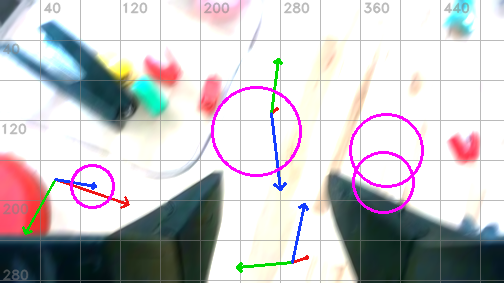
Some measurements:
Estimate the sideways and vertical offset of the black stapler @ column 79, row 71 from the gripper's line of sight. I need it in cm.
18.2 cm left, 3.8 cm up

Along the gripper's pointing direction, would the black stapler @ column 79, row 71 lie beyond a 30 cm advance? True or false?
false

